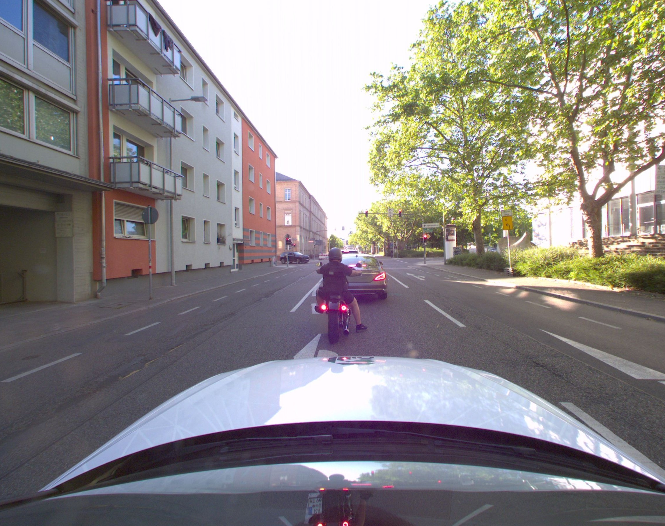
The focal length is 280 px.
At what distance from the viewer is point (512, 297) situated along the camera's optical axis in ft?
28.9

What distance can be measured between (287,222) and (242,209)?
2694 centimetres

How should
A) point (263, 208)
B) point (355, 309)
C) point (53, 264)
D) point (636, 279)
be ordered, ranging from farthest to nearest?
1. point (263, 208)
2. point (53, 264)
3. point (636, 279)
4. point (355, 309)

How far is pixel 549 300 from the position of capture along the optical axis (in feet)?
26.9

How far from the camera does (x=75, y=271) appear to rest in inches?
370

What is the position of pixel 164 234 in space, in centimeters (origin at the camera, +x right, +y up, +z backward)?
(-763, 132, -1330)

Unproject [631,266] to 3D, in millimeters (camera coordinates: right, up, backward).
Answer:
(9692, -120, -8637)

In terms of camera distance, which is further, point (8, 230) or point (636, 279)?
point (8, 230)

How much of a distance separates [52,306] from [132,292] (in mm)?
2749

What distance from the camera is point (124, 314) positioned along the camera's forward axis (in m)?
8.16

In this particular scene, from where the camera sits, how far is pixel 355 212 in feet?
245

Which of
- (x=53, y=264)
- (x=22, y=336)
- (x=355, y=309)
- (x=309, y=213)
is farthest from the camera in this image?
(x=309, y=213)

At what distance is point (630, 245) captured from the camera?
15558 mm

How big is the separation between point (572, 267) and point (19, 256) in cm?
1976

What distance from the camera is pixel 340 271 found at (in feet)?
16.0

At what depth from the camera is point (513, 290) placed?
1026cm

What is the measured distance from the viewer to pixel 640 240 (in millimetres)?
15532

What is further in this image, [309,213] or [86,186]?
[309,213]

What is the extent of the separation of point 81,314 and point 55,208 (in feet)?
12.6

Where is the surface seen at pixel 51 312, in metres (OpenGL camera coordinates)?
(-7.51, -1.29, -8.10)

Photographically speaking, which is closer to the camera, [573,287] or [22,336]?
[22,336]

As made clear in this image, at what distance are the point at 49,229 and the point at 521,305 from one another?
14.6 m

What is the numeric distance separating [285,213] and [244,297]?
40.2 meters
